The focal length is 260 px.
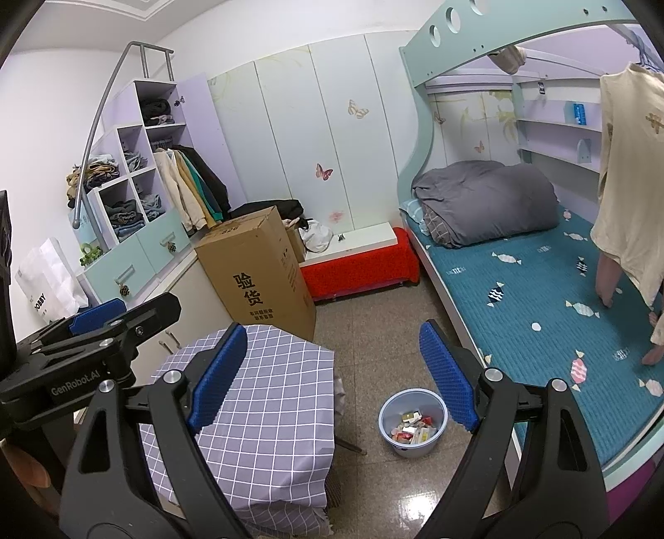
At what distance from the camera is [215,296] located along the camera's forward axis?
1.399 metres

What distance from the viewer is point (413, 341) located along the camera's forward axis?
4.427 ft

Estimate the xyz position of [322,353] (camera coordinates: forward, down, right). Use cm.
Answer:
(56.6, 22.9, -2.6)

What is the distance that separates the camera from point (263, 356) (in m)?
0.600

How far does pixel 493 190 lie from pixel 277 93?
4.988 ft

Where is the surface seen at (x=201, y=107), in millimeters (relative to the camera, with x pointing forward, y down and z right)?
(1446, -1078, -962)

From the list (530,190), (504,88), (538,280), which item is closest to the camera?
(538,280)

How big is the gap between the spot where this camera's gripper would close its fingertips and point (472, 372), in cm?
7.3

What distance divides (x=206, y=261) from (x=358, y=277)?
0.982 m

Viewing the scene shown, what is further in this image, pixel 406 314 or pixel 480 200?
pixel 406 314

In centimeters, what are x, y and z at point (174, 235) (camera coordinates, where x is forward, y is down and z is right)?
(124.5, -11.2, -89.7)

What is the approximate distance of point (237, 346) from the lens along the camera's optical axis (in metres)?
0.094

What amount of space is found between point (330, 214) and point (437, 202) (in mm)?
834

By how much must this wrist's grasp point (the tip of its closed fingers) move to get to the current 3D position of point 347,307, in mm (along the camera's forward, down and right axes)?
(1656, 334, 97)

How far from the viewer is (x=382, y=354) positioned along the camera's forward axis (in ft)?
4.378

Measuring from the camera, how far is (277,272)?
1327 mm

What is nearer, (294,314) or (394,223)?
(294,314)

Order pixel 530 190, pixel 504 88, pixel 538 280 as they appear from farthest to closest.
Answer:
pixel 504 88, pixel 530 190, pixel 538 280

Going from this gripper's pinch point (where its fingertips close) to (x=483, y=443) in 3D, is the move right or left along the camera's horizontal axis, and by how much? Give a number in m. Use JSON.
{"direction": "right", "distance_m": 0.039}

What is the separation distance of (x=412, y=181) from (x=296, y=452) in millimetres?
1771

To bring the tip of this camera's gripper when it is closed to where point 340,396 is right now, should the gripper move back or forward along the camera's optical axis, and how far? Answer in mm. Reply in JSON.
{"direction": "forward", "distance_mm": 412}

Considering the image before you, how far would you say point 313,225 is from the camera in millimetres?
1789

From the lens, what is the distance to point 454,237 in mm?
1225

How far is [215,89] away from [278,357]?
1868mm

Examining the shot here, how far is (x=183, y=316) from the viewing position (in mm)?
1084

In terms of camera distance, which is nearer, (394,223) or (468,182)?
(468,182)

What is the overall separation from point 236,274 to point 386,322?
94.7cm
